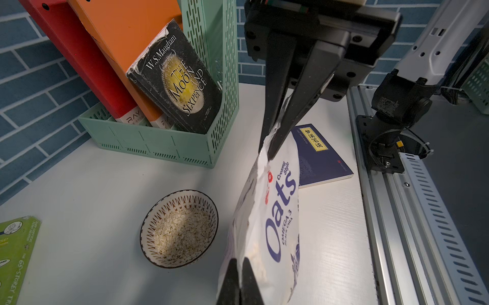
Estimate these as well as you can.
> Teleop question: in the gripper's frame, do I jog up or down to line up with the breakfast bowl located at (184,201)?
Go down.
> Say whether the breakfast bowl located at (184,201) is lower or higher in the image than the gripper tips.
In the image, the breakfast bowl located at (184,201) appears higher than the gripper tips.
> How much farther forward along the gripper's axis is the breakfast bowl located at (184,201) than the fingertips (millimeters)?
170 millimeters forward.
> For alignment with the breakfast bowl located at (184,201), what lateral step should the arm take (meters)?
Just about 0.092 meters left.
